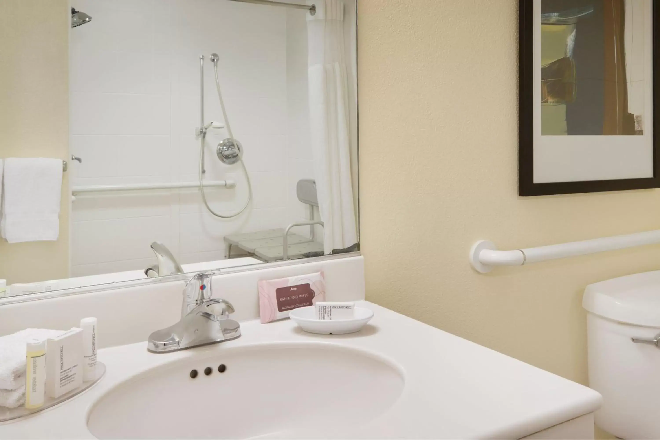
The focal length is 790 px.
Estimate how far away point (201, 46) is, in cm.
129.7
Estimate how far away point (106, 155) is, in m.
1.24
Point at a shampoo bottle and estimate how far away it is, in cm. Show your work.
Location: (35, 373)
Endpoints: (33, 407), (35, 338)
Span in pixels = sqrt((35 - 33)**2 + (407 - 338)**2) = 69 px
Actual span ~ 9.0 cm
Depth = focal length * actual span / span in pixels = 790 * 9.0 / 69 = 103.0 cm
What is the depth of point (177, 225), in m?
1.30
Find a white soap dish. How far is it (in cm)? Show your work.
Location: (330, 325)
Endpoints: (291, 319), (367, 322)
Span in pixels = sqrt((367 - 291)**2 + (322 - 319)**2) = 76 px
Actual span ~ 12.4 cm
Depth = focal length * actual span / span in pixels = 790 * 12.4 / 76 = 128.9 cm
